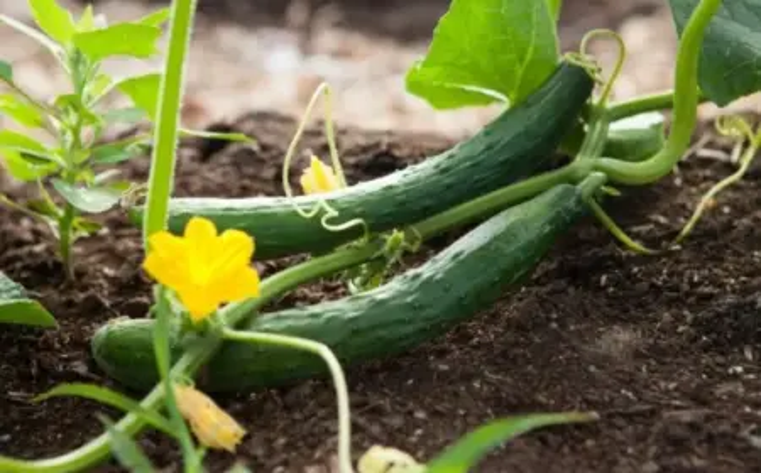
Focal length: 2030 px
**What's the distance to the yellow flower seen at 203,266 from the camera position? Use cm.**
About 76.7 cm.

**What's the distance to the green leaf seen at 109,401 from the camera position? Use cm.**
About 73.4 cm.

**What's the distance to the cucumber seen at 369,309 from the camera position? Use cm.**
About 83.6 cm.

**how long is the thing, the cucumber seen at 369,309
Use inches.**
About 8.0 in.

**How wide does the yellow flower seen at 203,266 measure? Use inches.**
About 1.7 in.

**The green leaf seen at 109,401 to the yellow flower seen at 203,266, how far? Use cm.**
About 6.6 cm.

